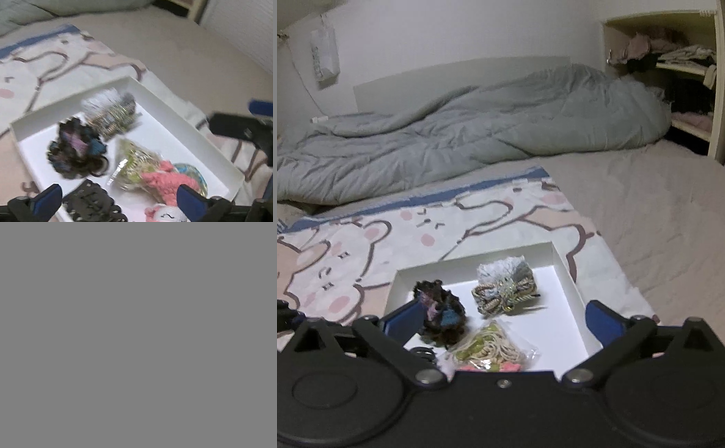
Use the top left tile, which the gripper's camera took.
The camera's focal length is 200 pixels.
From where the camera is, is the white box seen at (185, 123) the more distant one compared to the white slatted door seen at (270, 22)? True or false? False
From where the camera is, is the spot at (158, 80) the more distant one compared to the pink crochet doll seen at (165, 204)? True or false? True
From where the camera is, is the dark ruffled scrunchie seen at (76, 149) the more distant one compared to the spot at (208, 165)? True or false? False
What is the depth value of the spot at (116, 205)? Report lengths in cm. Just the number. 25.1
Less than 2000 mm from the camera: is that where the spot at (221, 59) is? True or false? True
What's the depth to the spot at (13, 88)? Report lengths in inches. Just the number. 16.0
